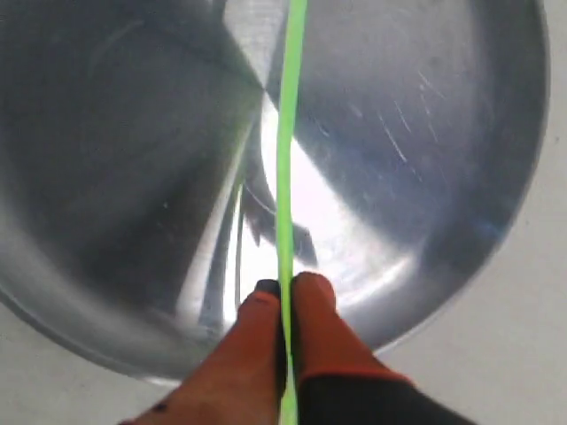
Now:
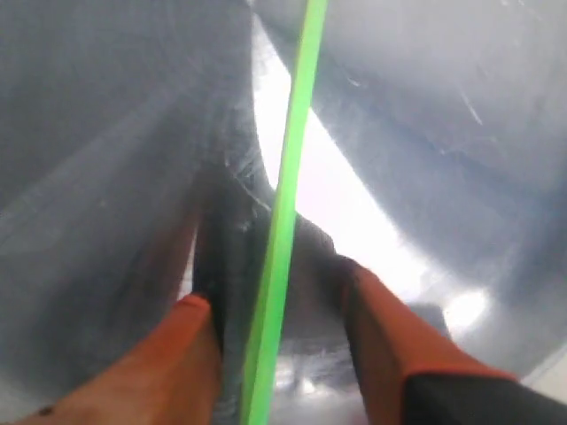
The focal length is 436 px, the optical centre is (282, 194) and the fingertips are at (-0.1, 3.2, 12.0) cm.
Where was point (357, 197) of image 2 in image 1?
[328, 203]
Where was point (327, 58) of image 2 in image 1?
[308, 118]
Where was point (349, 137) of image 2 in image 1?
[322, 167]
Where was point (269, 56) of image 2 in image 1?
[273, 115]
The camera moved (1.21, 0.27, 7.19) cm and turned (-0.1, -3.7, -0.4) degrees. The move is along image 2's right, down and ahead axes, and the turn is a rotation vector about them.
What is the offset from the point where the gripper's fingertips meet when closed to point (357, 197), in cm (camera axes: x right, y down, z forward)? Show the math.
In image 1: (328, 203)
Lens distortion: small
Corrected for the turn = (328, 203) rotated by (0.1, 3.7, 0.4) degrees = (357, 203)
Parallax in y = 203 - 197 = 6 px, too small to triangulate
Depth: about 12.3 cm
Right of the camera = (x - centre x) * depth / focal length = (357 - 282) * 12.3 / 436 = 2.1 cm
Down from the camera = (y - centre y) * depth / focal length = (197 - 194) * 12.3 / 436 = 0.1 cm
From the fingertips = (right, down, depth) - fingertips = (2.1, 0.1, 12.3) - (-0.1, 3.2, 12.0) = (2.2, -3.1, 0.3) cm
If I closed now, would that point be between the fingertips? no
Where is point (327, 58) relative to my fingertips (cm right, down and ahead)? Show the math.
In image 1: (308, 118)
Lens distortion: small
Corrected for the turn = (308, 118) rotated by (0.1, 3.7, 0.4) degrees = (337, 117)
Parallax in y = 117 - 58 = 59 px
Pixels from centre = 117 - 194 = -77 px
Depth = (focal length * move down - pixels from centre * move ahead) / parallax = (436 * 0.27 - (-77) * 7.19) / 59 = (117.72 - (-553.63)) / 59 = 671.35 / 59 = 11.4 cm
Right of the camera = (x - centre x) * depth / focal length = (327 - 282) * 11.4 / 436 = 1.2 cm
Down from the camera = (y - centre y) * depth / focal length = (58 - 194) * 11.4 / 436 = -3.6 cm
From the fingertips = (right, down, depth) - fingertips = (1.2, -3.6, 11.4) - (-0.1, 3.2, 12.0) = (1.3, -6.8, -0.6) cm
If I closed now, would that point be between the fingertips? no
